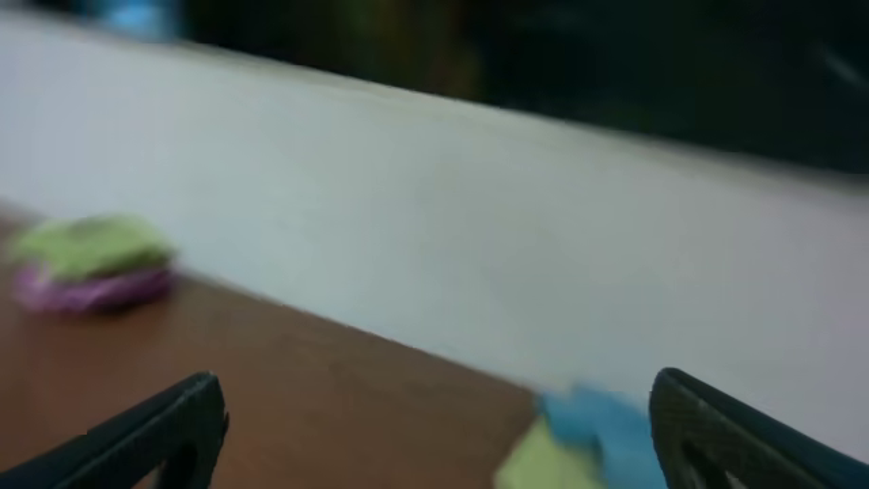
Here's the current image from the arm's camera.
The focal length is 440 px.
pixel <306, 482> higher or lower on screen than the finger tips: lower
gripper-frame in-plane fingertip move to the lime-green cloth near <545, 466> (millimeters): right 117 / down 327
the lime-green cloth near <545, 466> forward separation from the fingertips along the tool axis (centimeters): 24.5
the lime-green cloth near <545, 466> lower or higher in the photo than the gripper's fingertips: lower
